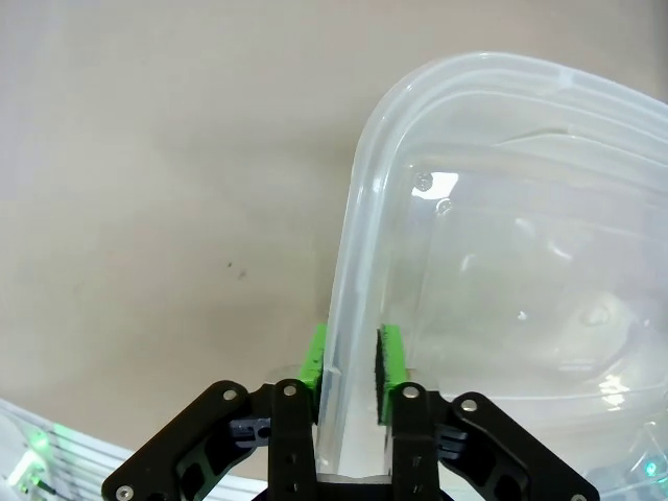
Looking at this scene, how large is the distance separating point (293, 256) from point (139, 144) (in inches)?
4.04

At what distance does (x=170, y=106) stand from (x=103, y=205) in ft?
0.210

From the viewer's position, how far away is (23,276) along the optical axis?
0.182 m

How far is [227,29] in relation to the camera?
17.1cm

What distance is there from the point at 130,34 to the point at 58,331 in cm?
18.0

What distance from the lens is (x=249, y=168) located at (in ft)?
0.612

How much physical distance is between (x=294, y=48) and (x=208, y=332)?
6.33 inches

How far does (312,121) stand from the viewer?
187 millimetres

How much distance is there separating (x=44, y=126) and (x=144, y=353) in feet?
0.482

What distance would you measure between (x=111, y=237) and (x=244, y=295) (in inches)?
3.21

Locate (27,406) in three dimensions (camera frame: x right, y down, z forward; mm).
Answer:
(-216, 107, 198)

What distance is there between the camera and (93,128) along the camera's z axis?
0.172 metres

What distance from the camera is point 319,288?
20.3cm

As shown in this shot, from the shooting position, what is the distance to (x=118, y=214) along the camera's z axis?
0.597ft

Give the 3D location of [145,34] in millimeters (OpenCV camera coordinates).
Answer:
(-98, -122, 165)

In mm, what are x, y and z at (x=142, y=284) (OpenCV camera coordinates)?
(-100, 14, 191)

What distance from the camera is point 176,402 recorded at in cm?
20.7

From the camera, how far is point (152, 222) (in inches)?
7.29
